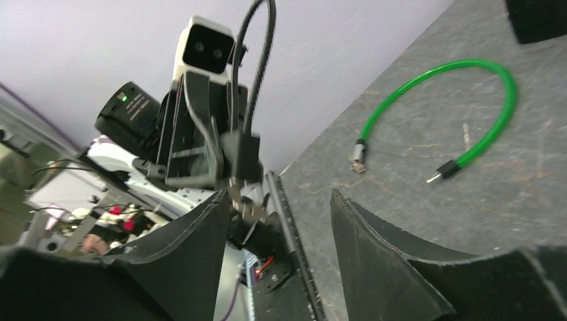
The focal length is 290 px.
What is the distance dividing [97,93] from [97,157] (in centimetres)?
30.0

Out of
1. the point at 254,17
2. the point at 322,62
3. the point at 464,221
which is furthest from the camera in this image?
the point at 322,62

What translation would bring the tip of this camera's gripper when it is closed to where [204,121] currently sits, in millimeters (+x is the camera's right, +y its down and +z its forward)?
(-58, -48, 72)

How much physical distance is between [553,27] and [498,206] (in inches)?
11.28

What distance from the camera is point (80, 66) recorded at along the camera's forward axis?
678 millimetres

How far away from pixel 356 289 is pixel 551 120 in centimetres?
39.1

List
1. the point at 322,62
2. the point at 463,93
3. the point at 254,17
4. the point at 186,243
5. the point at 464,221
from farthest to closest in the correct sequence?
the point at 322,62, the point at 254,17, the point at 463,93, the point at 464,221, the point at 186,243

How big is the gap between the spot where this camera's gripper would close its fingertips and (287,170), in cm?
63.9

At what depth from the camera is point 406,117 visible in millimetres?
547

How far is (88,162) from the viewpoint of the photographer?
50.6 centimetres

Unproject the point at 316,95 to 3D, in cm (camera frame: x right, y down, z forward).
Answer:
(9.6, -18.4, 80.3)

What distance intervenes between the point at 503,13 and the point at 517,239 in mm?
458

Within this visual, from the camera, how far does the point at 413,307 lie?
0.196 ft

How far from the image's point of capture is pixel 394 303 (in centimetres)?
6.5

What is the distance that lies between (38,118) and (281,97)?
1.999ft

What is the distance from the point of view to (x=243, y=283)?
596mm

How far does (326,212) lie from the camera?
0.544 meters

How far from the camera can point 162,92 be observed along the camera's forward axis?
73.1cm

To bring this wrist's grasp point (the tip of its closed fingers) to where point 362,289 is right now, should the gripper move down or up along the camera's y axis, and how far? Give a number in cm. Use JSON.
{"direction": "down", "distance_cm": 2.3}

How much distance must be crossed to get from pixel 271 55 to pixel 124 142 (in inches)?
20.29

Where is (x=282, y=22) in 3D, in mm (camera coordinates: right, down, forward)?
(1, -347, 716)

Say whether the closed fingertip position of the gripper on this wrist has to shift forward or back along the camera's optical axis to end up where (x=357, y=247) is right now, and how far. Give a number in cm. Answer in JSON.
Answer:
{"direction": "back", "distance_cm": 5.3}

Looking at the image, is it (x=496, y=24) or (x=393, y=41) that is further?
(x=393, y=41)

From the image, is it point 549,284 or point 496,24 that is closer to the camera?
point 549,284

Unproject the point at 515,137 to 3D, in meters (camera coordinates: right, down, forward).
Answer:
(0.293, -0.030, 0.358)

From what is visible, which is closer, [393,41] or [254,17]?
[254,17]

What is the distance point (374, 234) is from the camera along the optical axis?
8.7cm
